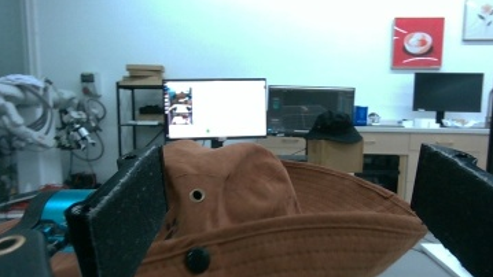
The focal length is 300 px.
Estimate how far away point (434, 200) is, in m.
0.089
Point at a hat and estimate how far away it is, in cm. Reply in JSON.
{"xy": [334, 128], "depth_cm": 158.1}
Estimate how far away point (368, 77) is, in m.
2.956
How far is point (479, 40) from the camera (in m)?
2.860
